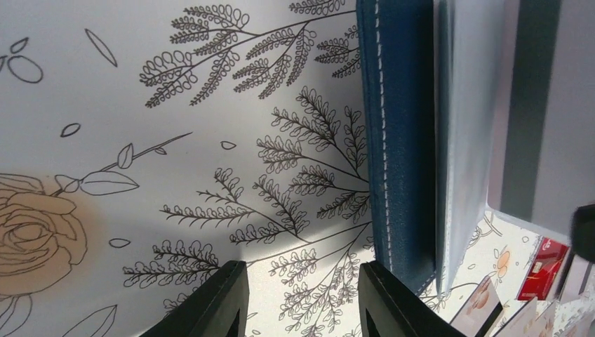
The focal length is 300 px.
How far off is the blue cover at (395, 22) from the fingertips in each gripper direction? I'd say 0.8 in right, 2.8 in up and 0.1 in forward.
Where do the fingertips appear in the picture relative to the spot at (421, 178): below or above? In the picture, the fingertips are below the spot at (421, 178).
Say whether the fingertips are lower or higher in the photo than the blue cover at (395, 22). The fingertips are lower in the photo.
